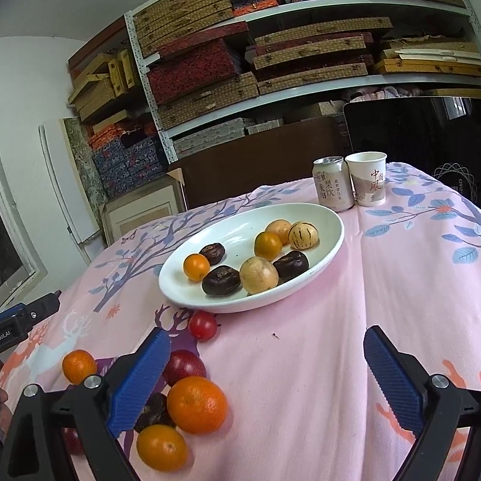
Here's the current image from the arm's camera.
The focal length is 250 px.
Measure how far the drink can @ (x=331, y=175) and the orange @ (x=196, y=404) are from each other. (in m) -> approx 0.373 meters
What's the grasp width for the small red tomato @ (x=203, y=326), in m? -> 0.029 meters or so.
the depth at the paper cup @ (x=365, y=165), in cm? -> 35.9 centimeters from the camera.
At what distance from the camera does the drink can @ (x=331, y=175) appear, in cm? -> It's 39.1 centimeters away.
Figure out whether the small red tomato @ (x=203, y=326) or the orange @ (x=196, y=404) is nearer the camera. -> Pretty sure it's the orange.
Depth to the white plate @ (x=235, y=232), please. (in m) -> That's 0.436 meters.
